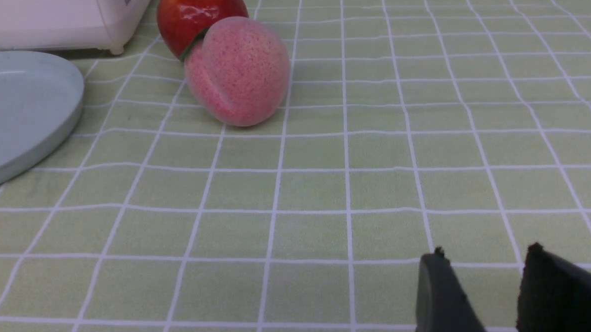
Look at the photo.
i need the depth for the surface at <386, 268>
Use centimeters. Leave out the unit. 25.0
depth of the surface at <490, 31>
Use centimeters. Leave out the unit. 44.6
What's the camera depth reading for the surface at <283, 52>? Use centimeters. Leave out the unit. 33.7
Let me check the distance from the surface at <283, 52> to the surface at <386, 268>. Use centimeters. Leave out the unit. 17.6
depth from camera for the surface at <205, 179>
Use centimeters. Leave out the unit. 31.2
